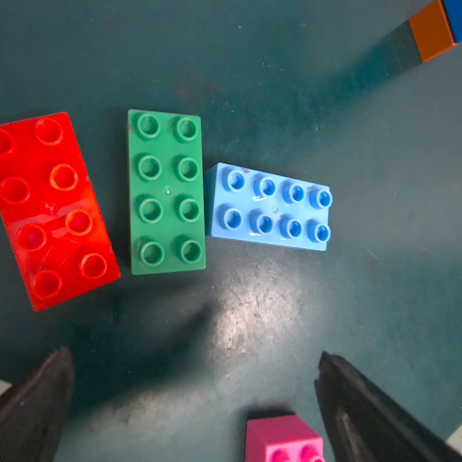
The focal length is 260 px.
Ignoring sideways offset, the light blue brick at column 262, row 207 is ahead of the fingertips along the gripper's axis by 1.9 in.
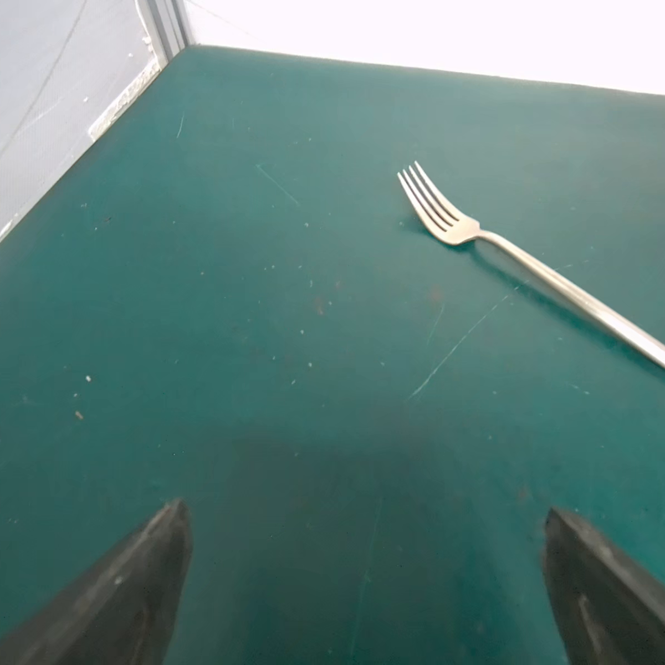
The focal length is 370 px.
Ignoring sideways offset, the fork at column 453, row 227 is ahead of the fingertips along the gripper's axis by 6.5 in.
